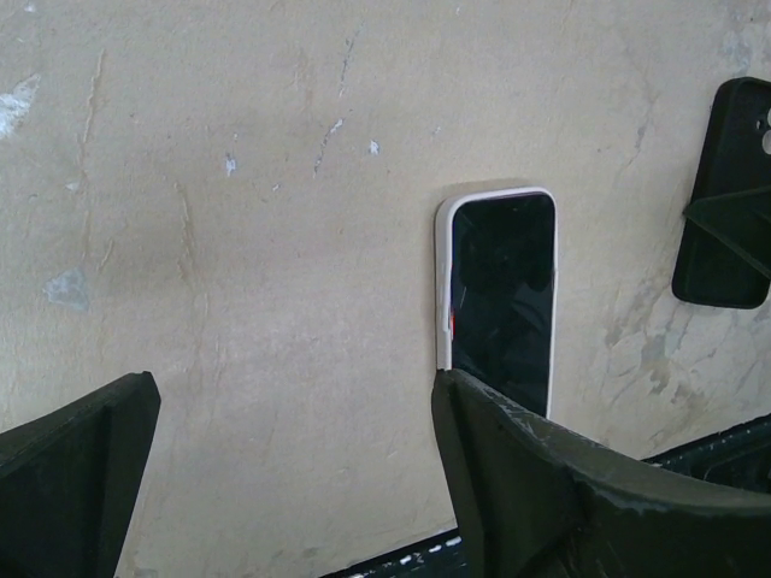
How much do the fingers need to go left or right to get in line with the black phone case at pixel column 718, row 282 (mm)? right: 291 mm
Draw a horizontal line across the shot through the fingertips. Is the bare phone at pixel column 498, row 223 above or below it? above
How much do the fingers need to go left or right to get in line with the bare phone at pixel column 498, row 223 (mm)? right: 100 mm
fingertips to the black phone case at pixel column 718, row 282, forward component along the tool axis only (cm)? 17.2 cm
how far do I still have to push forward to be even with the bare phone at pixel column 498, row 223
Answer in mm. 129 mm
